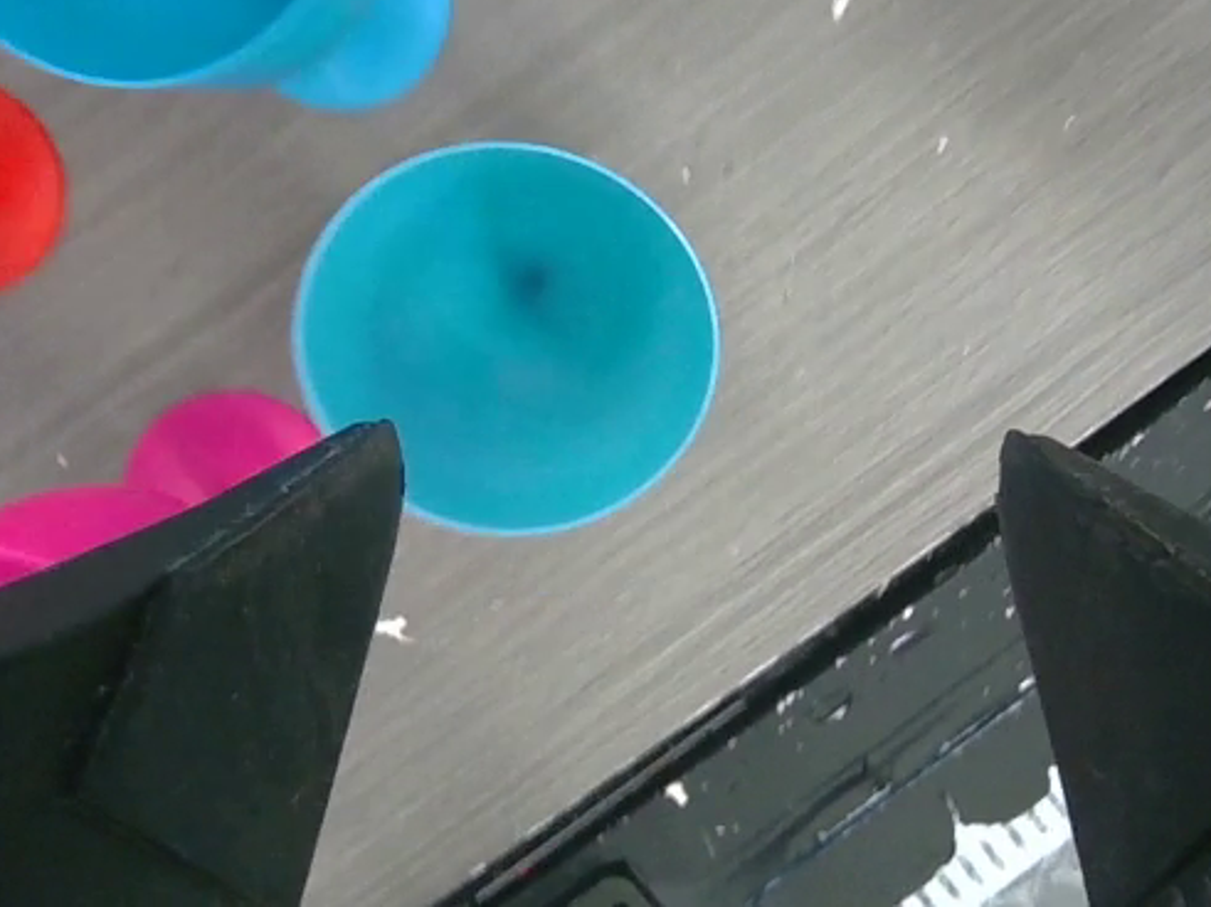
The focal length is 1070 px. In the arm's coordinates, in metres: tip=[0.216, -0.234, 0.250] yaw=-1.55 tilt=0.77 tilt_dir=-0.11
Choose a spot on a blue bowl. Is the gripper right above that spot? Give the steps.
Blue bowl: pixel (509, 329)
Going straight down, the gripper lands at: (639, 342)
Gap right in the image ~ -0.034 m
Gap up in the image ~ -0.002 m
Image right, in the arm's axes = (cos(yaw), sin(yaw)) = (cos(-1.55), sin(-1.55)) = (0.021, -1.000)
Image up, in the arm's axes = (-sin(yaw), cos(yaw)) = (1.000, 0.021)
Move = gap right * image right + gap up * image up = -0.034 * (0.021, -1.000) + (-0.002) * (1.000, 0.021) = (-0.003, 0.034) m
New position = tip + move = (0.216, -0.234) + (-0.003, 0.034) = (0.213, -0.200) m
Length of the move = sqrt((-0.003)**2 + 0.034**2) = 0.034 m
Lined up (within 0.02 m)? 0.034 >= 0.02, so no
